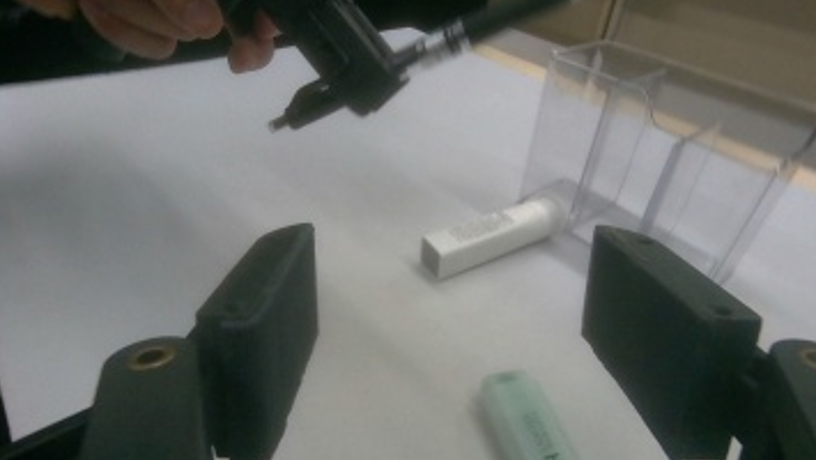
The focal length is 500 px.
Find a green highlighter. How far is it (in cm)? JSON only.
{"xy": [536, 433], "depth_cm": 18.5}
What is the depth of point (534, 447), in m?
0.181
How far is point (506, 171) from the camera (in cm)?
37.3
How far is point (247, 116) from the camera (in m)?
0.413
